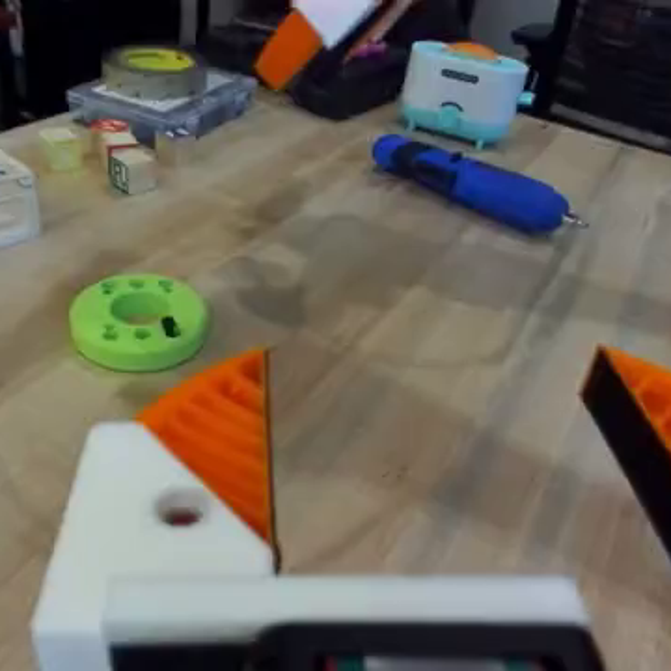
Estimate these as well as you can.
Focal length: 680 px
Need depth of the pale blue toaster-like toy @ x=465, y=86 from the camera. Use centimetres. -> 77
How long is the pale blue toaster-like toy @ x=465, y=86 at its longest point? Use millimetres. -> 131
